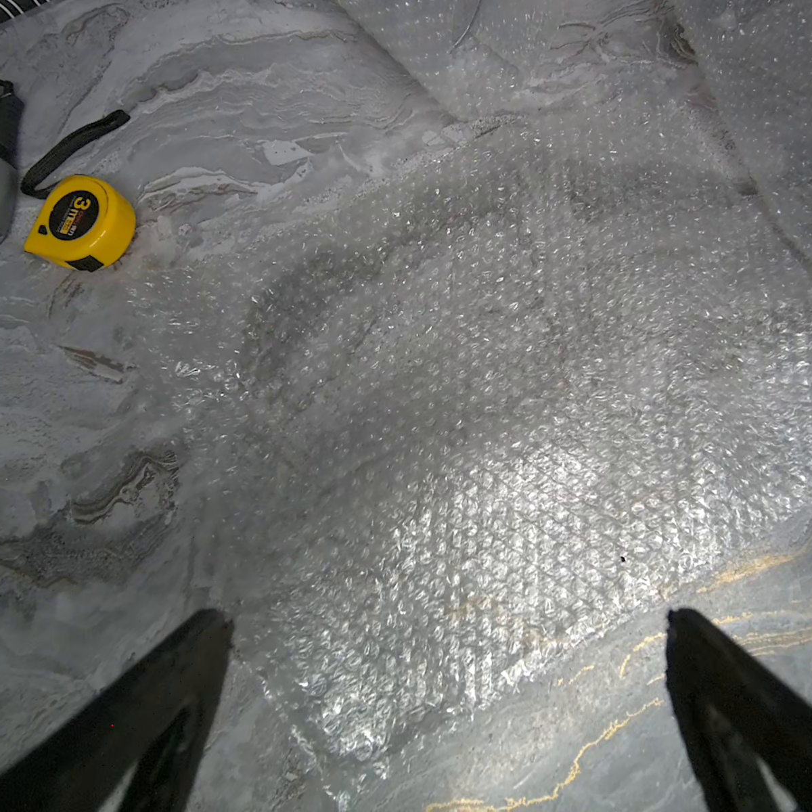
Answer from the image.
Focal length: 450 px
estimated width of the bubble wrap near (526, 384) - 41.3 centimeters
sensor-to-bubble wrap near (526, 384) distance - 29.1 centimeters
